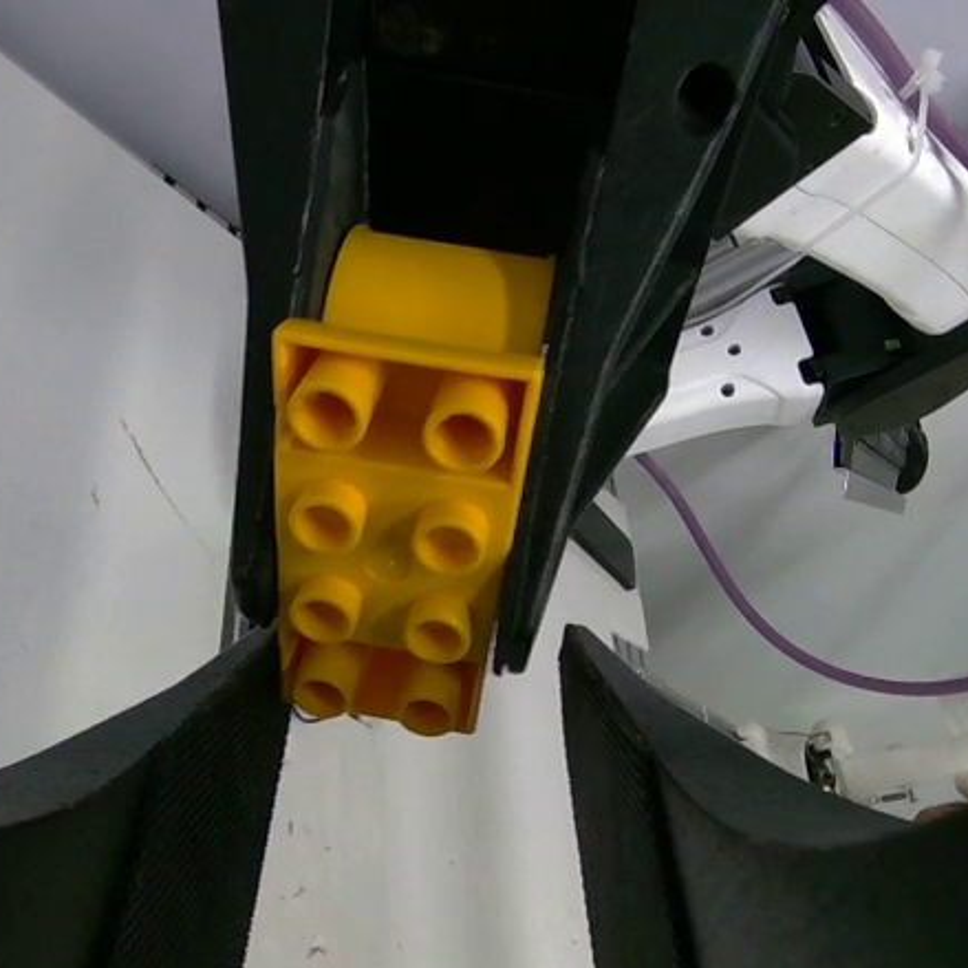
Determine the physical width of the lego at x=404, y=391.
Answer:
3.2 centimetres
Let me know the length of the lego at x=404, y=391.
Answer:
7.0 centimetres
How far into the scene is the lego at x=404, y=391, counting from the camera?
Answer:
11.2 centimetres
